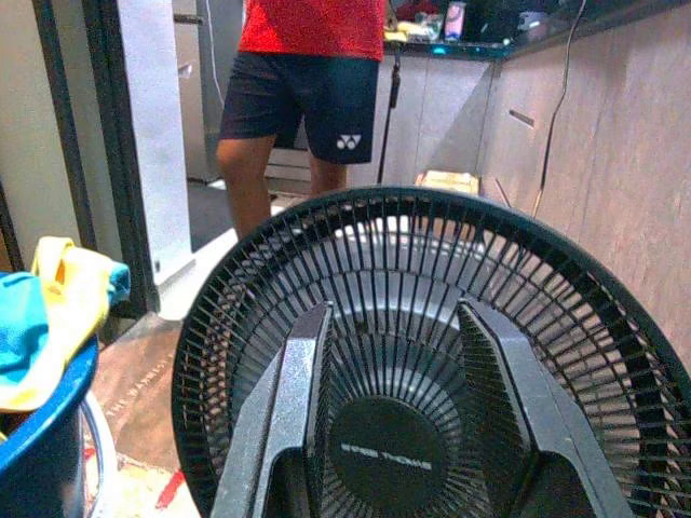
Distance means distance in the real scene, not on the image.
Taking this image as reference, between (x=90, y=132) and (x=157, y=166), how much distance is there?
0.670 feet

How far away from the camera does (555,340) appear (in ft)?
0.683

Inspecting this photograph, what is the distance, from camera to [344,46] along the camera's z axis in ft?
3.368

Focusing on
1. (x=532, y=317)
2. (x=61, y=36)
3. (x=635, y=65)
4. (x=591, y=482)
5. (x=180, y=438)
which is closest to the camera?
(x=591, y=482)

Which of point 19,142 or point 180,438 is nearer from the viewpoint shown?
point 180,438

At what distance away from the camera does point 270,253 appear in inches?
9.59

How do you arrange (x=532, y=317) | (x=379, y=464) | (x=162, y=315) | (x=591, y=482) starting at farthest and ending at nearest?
(x=162, y=315), (x=379, y=464), (x=532, y=317), (x=591, y=482)

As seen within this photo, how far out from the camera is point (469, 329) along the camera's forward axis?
0.104 metres

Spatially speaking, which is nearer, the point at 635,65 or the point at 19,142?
the point at 635,65

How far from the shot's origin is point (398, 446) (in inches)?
10.05

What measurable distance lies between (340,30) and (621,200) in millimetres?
723

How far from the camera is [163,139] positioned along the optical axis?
1224 mm

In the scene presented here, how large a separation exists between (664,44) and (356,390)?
0.575m

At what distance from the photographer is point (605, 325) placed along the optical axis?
211mm

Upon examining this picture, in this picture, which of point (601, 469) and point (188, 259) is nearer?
point (601, 469)

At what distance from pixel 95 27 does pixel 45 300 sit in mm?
918

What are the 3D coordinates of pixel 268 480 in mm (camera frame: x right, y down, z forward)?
(-11, 34, 65)

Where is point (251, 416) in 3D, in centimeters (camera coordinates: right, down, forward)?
(-1.6, 2.8, 7.5)

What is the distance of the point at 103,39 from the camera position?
99.2 cm

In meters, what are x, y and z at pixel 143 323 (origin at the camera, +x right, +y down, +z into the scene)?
(-0.567, 0.196, 1.239)

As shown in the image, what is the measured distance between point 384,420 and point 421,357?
5.1cm

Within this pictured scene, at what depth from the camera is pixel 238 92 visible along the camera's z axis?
3.517 ft
